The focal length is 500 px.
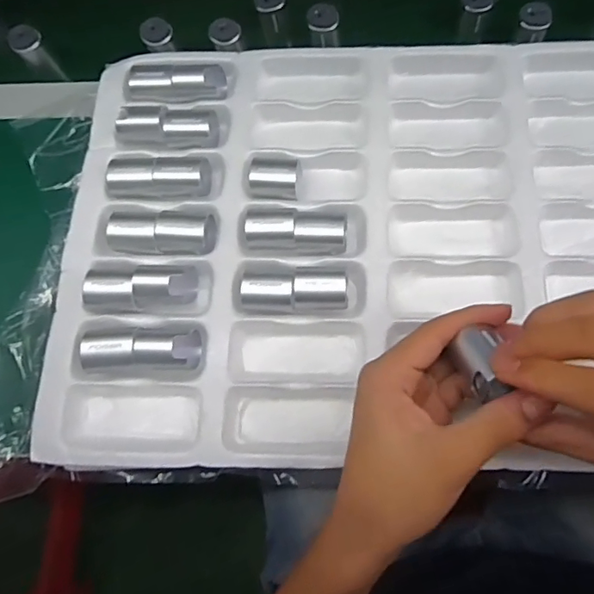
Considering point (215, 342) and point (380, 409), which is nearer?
point (380, 409)

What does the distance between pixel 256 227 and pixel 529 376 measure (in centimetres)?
20.9

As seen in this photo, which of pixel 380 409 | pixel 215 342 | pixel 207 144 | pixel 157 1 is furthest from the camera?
pixel 157 1

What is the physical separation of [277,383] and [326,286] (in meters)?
0.07

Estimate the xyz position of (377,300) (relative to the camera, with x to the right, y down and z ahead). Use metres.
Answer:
(0.056, 0.002, 0.345)

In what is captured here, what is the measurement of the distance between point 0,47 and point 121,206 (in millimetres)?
271

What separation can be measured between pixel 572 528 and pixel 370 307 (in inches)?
12.21

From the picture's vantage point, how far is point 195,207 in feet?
1.23

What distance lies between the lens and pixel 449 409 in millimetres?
297

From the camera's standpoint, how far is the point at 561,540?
455mm

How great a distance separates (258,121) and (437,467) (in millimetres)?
291

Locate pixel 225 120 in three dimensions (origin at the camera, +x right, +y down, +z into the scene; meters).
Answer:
(-0.058, -0.144, 0.404)

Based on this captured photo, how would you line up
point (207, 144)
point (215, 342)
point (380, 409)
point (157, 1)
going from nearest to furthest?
point (380, 409) → point (215, 342) → point (207, 144) → point (157, 1)

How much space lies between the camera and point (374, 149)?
1.206 feet

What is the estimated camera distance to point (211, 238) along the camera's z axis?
1.220 feet

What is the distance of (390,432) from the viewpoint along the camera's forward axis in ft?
0.85

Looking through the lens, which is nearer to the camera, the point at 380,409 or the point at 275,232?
the point at 380,409

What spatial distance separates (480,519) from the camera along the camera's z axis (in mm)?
488

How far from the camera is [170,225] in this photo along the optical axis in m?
0.37

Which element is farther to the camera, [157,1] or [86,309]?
[157,1]

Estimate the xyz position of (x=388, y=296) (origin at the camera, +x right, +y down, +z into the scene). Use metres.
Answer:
(0.066, -0.001, 0.353)

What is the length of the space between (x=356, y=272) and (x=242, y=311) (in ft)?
0.28

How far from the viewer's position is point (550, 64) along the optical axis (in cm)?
37.0
